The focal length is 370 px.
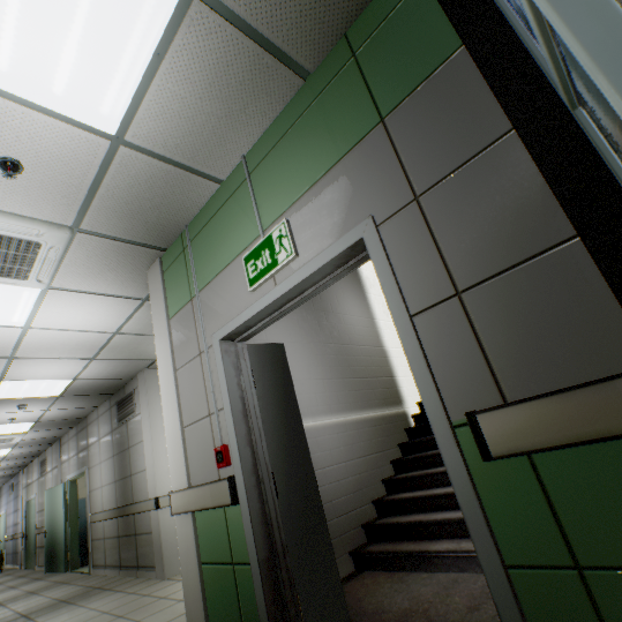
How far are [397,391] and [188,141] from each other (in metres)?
4.56

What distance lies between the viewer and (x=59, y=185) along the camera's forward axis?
254cm

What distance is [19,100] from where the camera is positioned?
2004 millimetres

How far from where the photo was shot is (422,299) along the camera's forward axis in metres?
1.68

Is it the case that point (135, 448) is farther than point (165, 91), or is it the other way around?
point (135, 448)

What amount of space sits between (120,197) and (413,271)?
231 centimetres

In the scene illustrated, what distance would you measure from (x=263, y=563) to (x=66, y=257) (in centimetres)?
298

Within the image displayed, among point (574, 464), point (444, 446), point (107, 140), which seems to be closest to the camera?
point (574, 464)

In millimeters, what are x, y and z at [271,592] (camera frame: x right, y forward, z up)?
(-242, 2151, -1709)

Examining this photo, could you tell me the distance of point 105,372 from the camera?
6053 millimetres

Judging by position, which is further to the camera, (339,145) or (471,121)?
(339,145)

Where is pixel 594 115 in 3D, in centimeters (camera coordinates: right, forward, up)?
(85, 119, 58)

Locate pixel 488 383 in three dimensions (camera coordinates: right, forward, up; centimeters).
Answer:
(68, 146, -28)

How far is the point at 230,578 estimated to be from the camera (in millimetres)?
2377

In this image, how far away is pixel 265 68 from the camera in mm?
2237

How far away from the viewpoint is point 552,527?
1267mm

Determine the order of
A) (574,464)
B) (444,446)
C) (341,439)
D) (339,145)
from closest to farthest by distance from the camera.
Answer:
1. (574,464)
2. (444,446)
3. (339,145)
4. (341,439)

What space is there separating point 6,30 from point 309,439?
3.85 metres

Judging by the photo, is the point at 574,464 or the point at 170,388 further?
the point at 170,388

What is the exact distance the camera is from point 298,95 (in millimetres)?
2422

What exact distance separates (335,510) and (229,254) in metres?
2.88

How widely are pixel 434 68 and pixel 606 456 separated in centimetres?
171

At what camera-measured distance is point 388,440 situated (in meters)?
5.02
